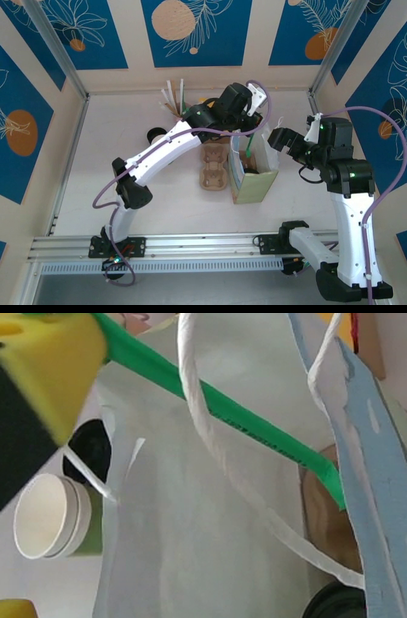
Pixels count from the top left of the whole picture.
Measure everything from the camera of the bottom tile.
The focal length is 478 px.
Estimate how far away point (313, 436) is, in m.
0.390
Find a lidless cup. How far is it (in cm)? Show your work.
Location: (53, 515)
Opposite edges: (57, 557), (58, 476)
Span in the image = sqrt((58 - 57)**2 + (557 - 476)**2) = 81 px
True span ~ 8.1 cm
Distance from the camera = focal length * true span / span in the image = 478 * 8.1 / 81 = 47.8 cm
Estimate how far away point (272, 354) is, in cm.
25.5
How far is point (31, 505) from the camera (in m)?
0.502
